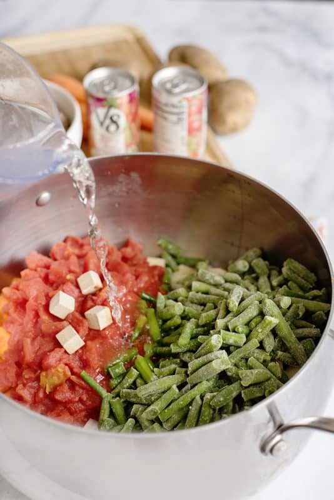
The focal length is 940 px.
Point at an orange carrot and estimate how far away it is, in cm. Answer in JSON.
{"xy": [70, 85], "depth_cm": 93.5}
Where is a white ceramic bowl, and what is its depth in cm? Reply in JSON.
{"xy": [68, 110], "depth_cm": 86.1}
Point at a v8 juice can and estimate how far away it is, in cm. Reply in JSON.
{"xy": [180, 111], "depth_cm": 85.2}
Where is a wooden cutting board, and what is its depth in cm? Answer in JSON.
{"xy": [92, 51], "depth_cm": 101.9}
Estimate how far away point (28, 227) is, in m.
0.766
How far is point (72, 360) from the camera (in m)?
0.704
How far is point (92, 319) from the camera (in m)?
0.719
